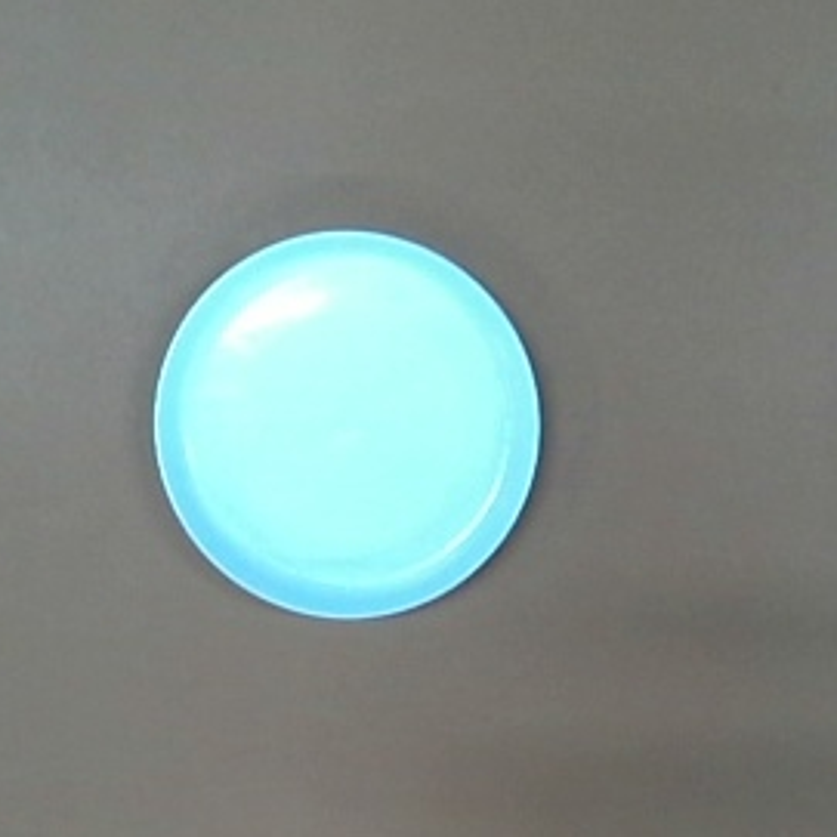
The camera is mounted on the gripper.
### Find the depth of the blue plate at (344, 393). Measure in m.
0.589 meters.

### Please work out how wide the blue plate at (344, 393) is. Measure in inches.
7.3 inches.

